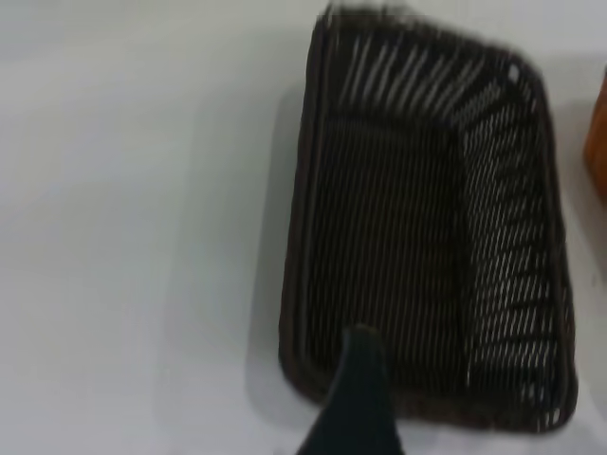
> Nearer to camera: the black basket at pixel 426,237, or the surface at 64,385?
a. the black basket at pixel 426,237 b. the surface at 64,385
b
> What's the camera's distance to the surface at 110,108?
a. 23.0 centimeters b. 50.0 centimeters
b
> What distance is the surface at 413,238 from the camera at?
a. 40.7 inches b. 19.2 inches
b
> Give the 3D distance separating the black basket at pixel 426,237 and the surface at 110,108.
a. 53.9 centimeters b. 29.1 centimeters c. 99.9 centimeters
b
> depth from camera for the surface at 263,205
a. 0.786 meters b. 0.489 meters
b
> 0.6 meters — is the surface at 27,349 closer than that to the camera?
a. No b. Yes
b
